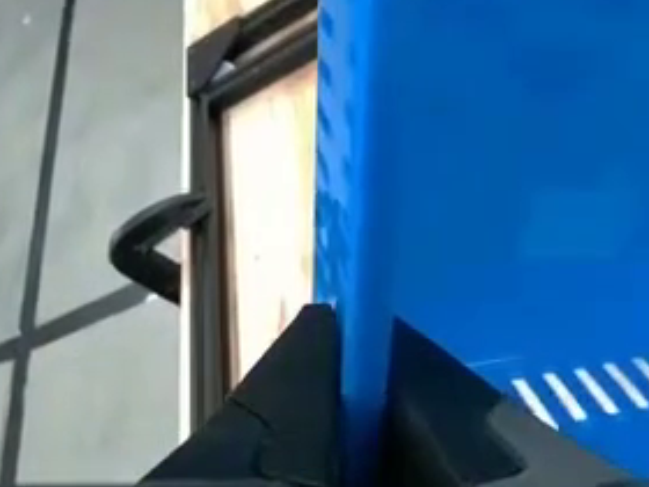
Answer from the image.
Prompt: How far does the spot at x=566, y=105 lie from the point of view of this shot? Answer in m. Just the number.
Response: 0.18

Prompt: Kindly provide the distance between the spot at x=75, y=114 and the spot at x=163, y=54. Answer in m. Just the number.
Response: 0.38

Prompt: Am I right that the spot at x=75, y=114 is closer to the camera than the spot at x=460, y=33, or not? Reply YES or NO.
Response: NO.

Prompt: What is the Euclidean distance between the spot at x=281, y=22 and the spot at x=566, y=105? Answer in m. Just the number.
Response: 0.48

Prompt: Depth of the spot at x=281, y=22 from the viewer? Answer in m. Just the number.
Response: 0.62

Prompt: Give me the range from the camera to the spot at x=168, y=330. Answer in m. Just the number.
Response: 1.68

